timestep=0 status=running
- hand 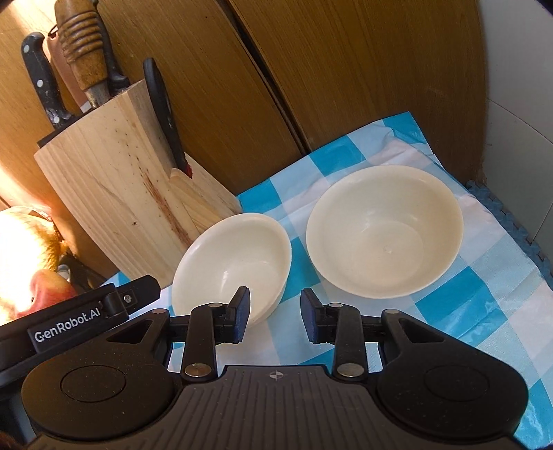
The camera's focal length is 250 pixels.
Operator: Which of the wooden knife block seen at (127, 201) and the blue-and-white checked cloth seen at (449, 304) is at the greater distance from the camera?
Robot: The wooden knife block, it's more distant.
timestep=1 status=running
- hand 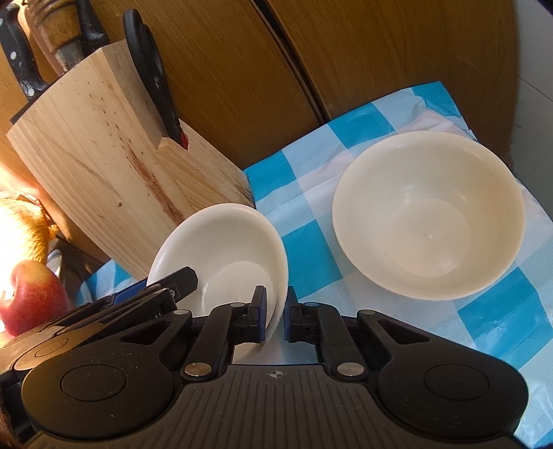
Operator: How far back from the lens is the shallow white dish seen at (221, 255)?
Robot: Depth: 7.0 inches.
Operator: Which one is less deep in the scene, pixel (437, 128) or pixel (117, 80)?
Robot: Pixel (117, 80) is closer.
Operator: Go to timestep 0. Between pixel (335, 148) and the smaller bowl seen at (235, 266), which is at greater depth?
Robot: Pixel (335, 148) sits farther back.
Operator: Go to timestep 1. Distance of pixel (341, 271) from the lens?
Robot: 6.8 inches from the camera.
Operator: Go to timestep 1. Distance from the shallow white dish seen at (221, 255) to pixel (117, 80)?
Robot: About 5.5 inches apart.
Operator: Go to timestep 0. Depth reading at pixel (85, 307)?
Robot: Approximately 3.4 inches.
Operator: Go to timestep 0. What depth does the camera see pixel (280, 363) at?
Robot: It's about 7.3 inches away.
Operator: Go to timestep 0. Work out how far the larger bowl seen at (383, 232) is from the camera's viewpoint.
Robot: Its depth is about 8.2 inches.
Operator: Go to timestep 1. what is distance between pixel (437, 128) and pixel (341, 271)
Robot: Just about 6.7 inches.
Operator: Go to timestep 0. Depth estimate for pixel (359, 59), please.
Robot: Somewhere near 9.3 inches.
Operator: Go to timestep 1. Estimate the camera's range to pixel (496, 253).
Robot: The camera is 3.9 inches from pixel (496, 253).
